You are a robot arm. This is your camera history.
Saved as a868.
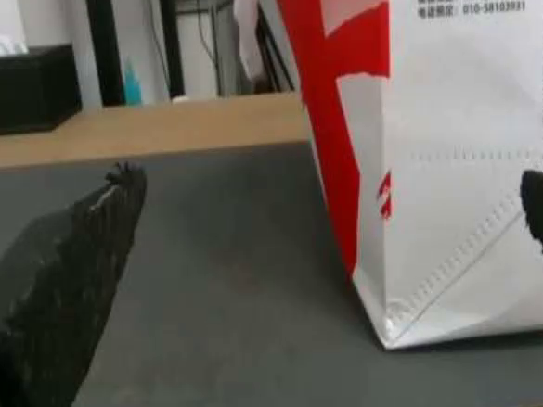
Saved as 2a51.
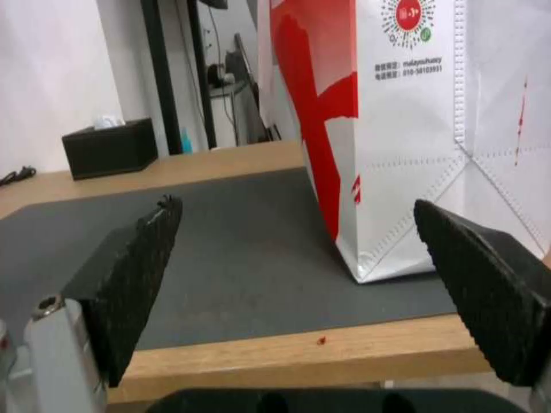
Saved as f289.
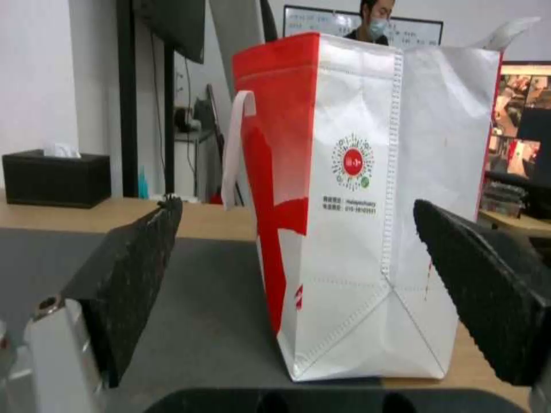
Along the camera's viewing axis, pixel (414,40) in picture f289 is 2.750 m out.
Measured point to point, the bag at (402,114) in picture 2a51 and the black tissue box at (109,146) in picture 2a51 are 0.752 m apart.
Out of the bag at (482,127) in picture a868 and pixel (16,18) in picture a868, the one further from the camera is pixel (16,18) in picture a868.
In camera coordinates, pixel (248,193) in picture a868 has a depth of 0.502 m.
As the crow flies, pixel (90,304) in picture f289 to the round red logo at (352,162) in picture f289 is 0.271 m.
